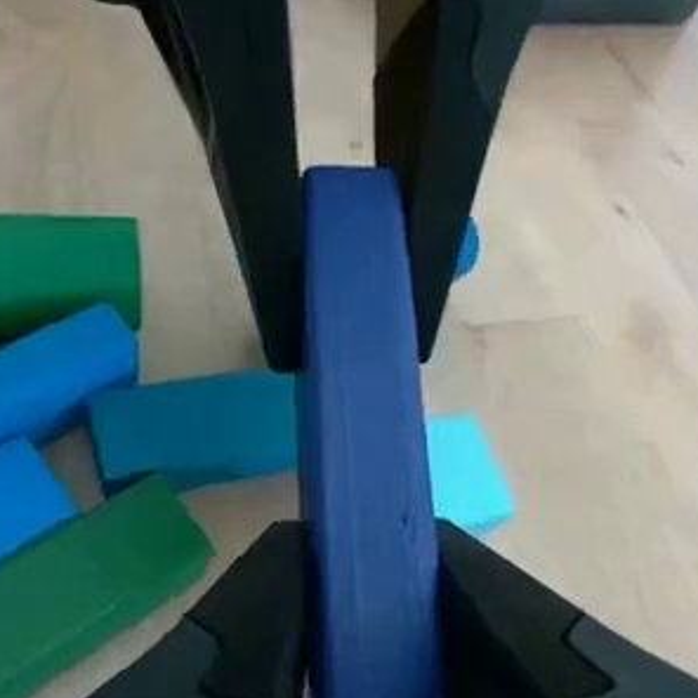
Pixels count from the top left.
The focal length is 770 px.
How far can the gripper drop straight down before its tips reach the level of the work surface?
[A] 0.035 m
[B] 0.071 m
B
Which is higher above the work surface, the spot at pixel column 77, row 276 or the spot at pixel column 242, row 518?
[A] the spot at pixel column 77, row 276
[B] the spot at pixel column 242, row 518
A
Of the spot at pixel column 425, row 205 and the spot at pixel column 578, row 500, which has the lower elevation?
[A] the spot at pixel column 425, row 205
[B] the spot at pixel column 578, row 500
B
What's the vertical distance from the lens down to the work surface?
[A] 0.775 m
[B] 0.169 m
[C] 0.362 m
B
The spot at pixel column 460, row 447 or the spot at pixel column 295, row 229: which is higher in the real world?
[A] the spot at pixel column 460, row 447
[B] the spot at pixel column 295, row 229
B
